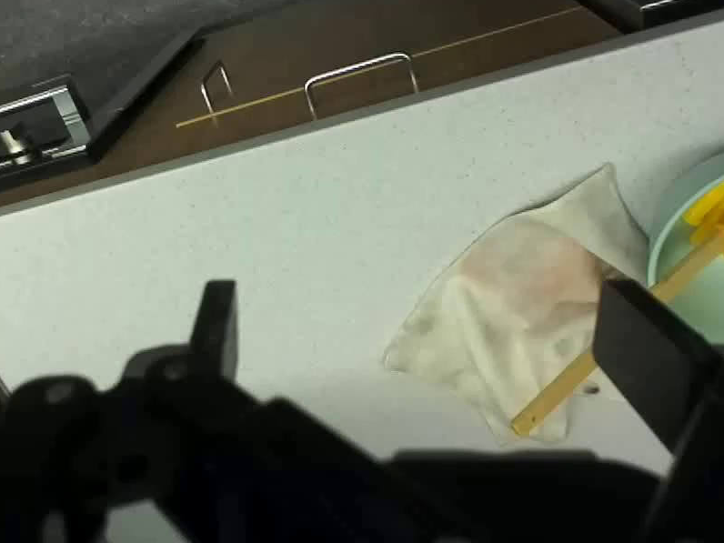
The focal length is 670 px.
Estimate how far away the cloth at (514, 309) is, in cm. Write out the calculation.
Actual span ≈ 24.9 cm
Edges: (451, 388), (615, 183)
Apparent span = sqrt((615 - 451)^2 + (388 - 183)^2) = 263 px
Distance from the camera = focal length * actual span / apparent span = 670 * 24.9 / 263 = 63.4 cm
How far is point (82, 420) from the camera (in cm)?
10.3
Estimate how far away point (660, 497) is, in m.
0.077
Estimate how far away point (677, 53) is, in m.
0.499
